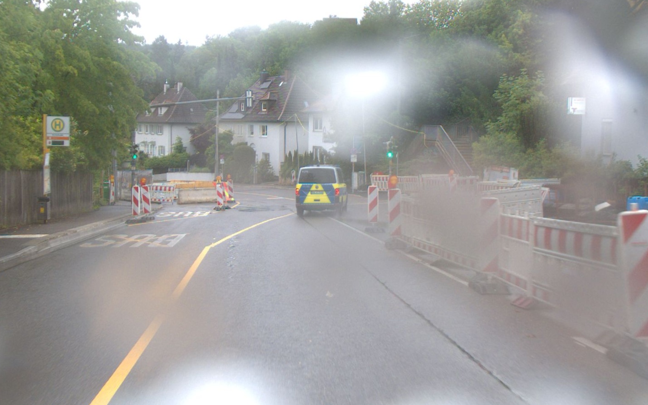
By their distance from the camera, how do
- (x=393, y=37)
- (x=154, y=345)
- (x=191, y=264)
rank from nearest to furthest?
(x=154, y=345) < (x=191, y=264) < (x=393, y=37)

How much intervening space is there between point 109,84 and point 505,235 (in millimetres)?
25098

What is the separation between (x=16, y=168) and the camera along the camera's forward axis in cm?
2104

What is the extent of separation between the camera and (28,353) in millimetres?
6436

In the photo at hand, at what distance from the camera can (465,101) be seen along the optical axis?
46256 mm

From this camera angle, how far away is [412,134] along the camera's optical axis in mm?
56874

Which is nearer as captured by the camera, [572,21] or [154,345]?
[154,345]

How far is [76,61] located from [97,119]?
3261 millimetres

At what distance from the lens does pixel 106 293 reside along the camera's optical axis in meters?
9.92

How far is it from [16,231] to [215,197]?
24.6 meters

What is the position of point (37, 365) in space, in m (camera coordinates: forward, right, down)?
(6.13, -2.43, 1.32)

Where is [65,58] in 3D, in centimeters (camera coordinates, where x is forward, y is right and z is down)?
(2713, -978, -520)

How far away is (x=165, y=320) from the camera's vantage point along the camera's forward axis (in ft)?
26.7

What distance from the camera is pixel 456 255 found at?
13.0 m

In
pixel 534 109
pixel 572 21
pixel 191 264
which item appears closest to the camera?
pixel 191 264

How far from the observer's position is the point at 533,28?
1725 inches

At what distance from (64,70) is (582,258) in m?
21.9

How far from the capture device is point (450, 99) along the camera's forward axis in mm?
50145

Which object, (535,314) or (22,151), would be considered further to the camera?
(22,151)

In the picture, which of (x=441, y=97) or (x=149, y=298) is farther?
(x=441, y=97)

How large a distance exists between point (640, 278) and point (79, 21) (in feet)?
92.8

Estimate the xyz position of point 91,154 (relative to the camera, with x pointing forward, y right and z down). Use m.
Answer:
(28.74, -9.29, -1.83)

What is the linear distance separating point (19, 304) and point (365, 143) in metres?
42.7
